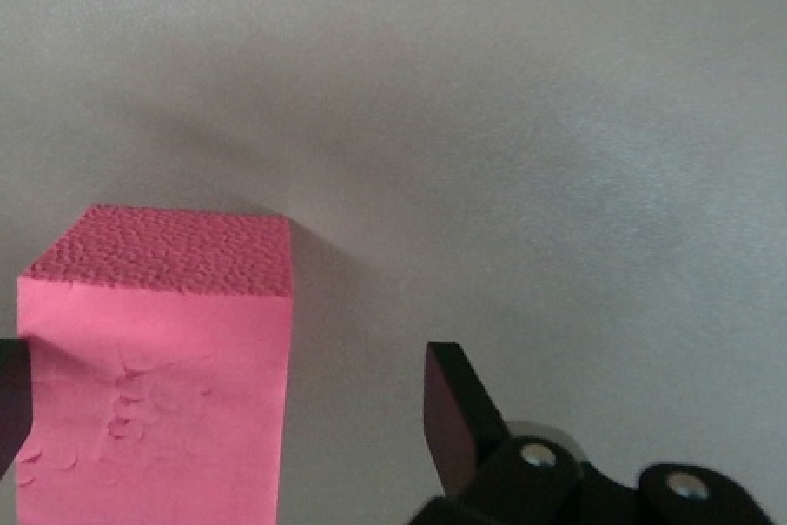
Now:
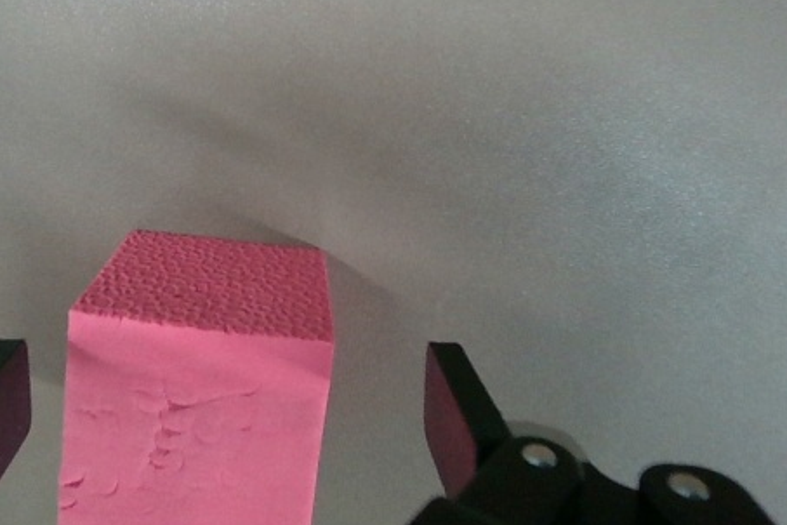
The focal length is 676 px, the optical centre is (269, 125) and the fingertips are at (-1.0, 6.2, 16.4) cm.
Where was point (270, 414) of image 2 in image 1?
[230, 376]
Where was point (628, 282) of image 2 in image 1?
[590, 256]
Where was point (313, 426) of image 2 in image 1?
[275, 387]
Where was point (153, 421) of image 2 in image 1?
[110, 389]
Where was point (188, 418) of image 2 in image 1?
[146, 384]
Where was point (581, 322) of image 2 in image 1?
[545, 297]
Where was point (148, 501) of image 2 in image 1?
[109, 473]
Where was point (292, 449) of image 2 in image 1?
[255, 412]
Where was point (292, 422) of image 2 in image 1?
[253, 383]
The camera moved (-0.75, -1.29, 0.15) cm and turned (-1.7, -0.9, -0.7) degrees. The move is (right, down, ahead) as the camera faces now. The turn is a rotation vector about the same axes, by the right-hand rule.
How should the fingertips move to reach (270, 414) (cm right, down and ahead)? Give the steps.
Match in image 1: (230, 376)
Lens distortion: small
Without the rotation = (230, 376) rotated by (1.7, 0.9, 0.7) degrees = (238, 353)
Disparity in y = 353 - 414 = -61 px
Pixels from centre = 353 - 125 = 228 px
Depth = (focal length * move down - pixels from centre * move ahead) / disparity = (676 * (-1.29) - 228 * 0.15) / (-61) = (-872.04 - 34.2) / (-61) = -906.24 / (-61) = 14.9 cm
Right of the camera = (x - centre x) * depth / focal length = (270 - 269) * 14.9 / 676 = 0.0 cm
Down from the camera = (y - centre y) * depth / focal length = (414 - 125) * 14.9 / 676 = 6.4 cm
From the fingertips = (right, down, depth) - fingertips = (0.0, 6.4, 14.9) - (-1.0, 6.2, 16.4) = (1.0, 0.2, -1.5) cm
If I closed now, would that point be between the fingertips? yes
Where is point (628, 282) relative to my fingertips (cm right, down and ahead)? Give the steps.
Match in image 1: (590, 256)
Lens distortion: small
Without the rotation = (590, 256) rotated by (1.7, 0.9, 0.7) degrees = (600, 240)
Disparity in y = 240 - 282 = -42 px
Pixels from centre = 240 - 125 = 115 px
Depth = (focal length * move down - pixels from centre * move ahead) / disparity = (676 * (-1.29) - 115 * 0.15) / (-42) = (-872.04 - 17.25) / (-42) = -889.29 / (-42) = 21.2 cm
Right of the camera ≈ 11.4 cm
Down from the camera ≈ 5.0 cm
From the fingertips = (right, down, depth) - fingertips = (11.4, 5.0, 21.2) - (-1.0, 6.2, 16.4) = (12.4, -1.2, 4.8) cm
If I closed now, would that point be between the fingertips? no
